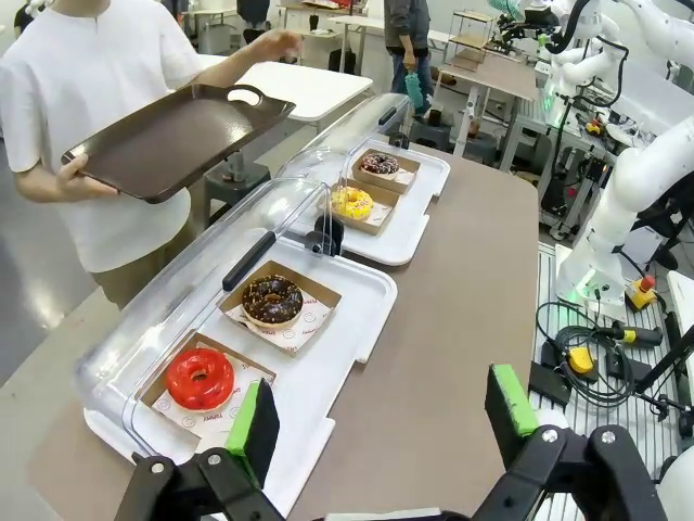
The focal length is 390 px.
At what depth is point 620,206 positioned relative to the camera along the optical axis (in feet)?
2.513

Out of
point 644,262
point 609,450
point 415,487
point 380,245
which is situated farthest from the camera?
point 644,262

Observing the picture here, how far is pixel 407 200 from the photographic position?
33.84 inches

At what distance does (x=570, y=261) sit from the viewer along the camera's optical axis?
3.099 ft

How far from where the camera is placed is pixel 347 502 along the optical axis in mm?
411

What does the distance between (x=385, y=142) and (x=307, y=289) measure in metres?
0.594

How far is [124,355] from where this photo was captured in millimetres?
334

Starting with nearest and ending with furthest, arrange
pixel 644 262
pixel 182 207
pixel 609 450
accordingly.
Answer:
pixel 609 450
pixel 182 207
pixel 644 262

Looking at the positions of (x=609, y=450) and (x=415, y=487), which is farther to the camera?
(x=415, y=487)

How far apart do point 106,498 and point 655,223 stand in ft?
8.539

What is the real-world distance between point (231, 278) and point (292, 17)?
12.828ft

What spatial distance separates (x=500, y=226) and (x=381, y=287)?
1.249ft

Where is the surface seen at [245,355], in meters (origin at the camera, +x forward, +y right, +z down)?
(0.535, -0.142, 0.127)

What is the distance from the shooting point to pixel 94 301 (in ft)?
5.226

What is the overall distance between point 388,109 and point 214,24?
13.965 feet

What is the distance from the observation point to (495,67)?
2196 mm

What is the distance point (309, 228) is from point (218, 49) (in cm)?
440.7

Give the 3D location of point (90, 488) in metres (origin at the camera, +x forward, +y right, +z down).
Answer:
(0.362, -0.323, 0.281)

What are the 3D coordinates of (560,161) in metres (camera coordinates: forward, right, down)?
(2.497, 1.552, -0.760)

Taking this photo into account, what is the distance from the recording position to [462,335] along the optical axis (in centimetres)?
61.3

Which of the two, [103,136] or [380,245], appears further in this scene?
[380,245]

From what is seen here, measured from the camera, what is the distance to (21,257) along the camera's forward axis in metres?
1.701

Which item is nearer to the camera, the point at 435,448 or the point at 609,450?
the point at 609,450
